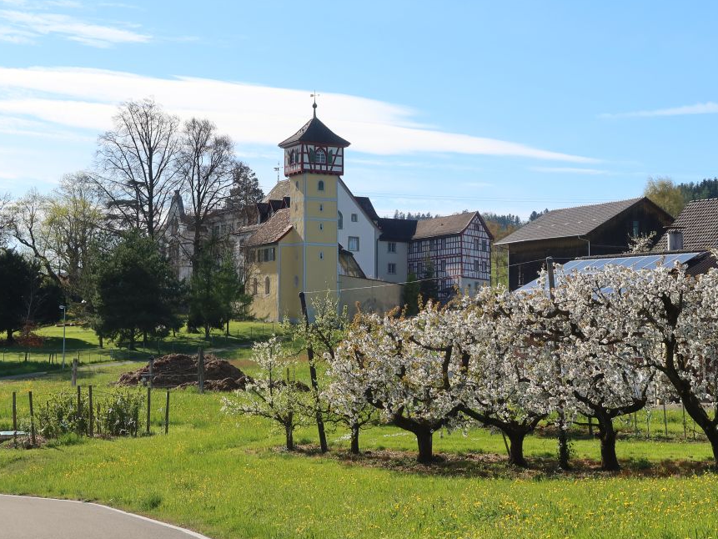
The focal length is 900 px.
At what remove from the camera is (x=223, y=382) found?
4030cm

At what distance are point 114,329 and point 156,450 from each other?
41175 mm

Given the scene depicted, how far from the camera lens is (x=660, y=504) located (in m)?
12.2

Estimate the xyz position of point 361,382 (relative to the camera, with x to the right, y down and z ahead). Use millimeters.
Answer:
(56, 2630, 20888)

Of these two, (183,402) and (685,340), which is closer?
(685,340)

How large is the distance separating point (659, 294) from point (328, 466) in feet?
25.9

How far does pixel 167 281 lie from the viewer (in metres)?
64.2

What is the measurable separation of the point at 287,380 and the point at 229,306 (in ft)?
143

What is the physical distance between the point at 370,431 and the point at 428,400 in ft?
24.0

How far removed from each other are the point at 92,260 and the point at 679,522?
58646 millimetres

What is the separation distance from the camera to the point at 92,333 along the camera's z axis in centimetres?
7935

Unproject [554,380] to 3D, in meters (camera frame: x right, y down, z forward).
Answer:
(4.11, 2.32, 18.94)

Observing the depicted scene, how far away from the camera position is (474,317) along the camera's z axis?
19764mm

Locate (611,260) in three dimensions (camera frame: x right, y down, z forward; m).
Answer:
(11.63, -0.40, 41.56)

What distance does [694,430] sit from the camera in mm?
24678

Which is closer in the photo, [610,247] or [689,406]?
[689,406]

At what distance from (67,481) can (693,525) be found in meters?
13.5

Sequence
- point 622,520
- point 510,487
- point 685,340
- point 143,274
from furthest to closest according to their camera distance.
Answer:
1. point 143,274
2. point 685,340
3. point 510,487
4. point 622,520

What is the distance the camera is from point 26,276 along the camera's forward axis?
71705 millimetres

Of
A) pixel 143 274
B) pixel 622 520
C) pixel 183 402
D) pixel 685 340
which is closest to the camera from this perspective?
pixel 622 520

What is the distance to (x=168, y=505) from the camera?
15.5m

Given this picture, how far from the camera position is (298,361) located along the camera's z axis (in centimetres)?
5105

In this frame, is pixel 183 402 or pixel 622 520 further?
pixel 183 402
